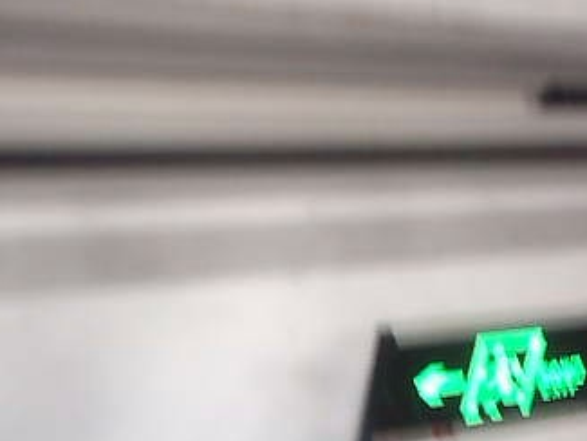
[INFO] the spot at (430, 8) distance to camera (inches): 27.2
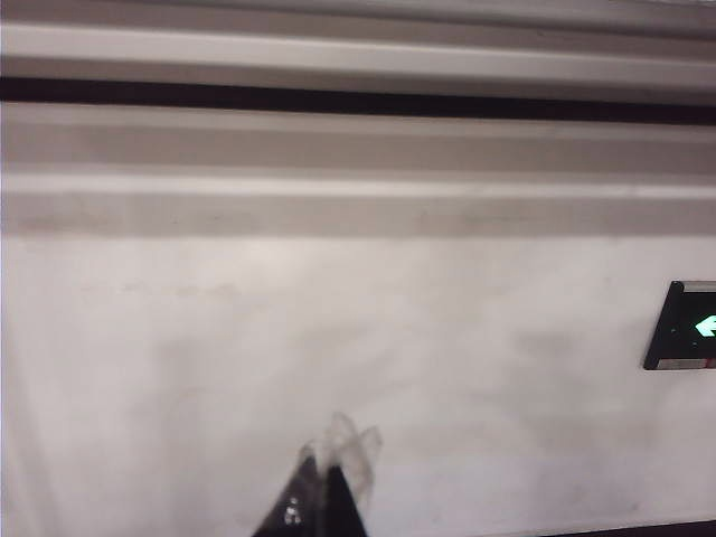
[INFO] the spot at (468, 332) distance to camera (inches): 24.8
